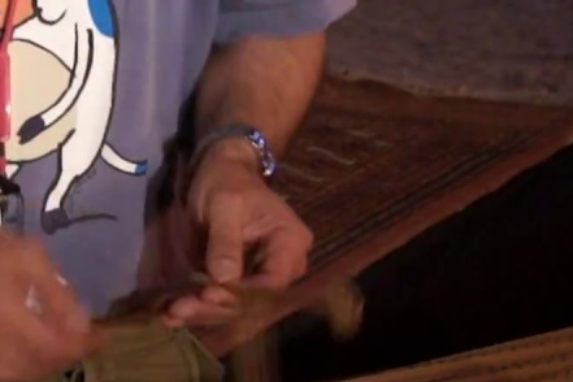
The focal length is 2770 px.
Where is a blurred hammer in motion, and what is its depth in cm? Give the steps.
Location: (256, 325)
Opposite edges: (100, 325), (363, 312)
Apparent size = √((363 − 100)² + (325 − 312)²) = 263 px
Physical size ≈ 18.1 cm
Depth = focal length × physical size / apparent size = 2770 × 18.1 / 263 = 190.6 cm
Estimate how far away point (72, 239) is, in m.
1.965
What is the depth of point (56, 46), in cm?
191.7
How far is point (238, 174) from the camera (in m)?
1.940
